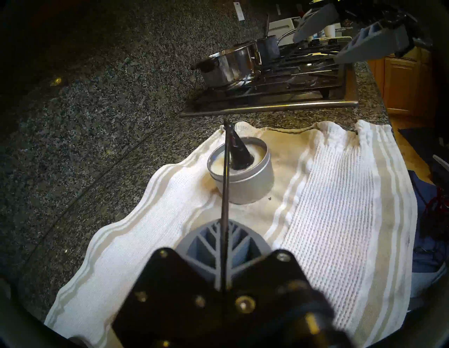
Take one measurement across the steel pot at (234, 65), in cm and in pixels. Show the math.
Real size ≈ 18.3 cm
Opposite edges: (202, 77), (259, 57)
Apparent size = √((259 − 202)² + (77 − 57)²) = 60 px
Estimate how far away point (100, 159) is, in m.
0.44
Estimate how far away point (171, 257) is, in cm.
7.2
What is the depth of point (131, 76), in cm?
47.1
